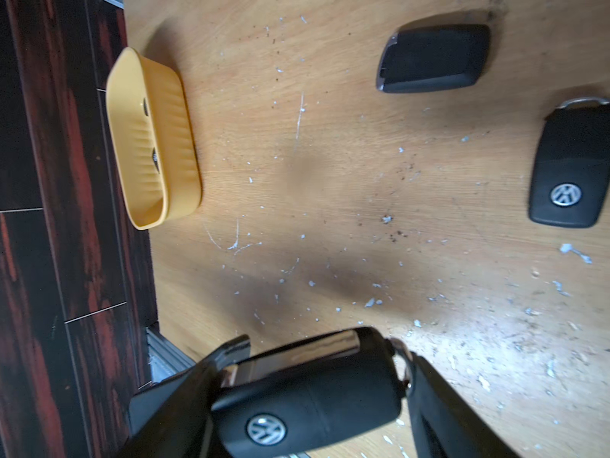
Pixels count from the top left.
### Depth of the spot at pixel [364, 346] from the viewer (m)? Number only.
0.081

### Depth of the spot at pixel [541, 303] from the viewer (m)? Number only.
0.177

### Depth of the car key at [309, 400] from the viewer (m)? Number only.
0.078

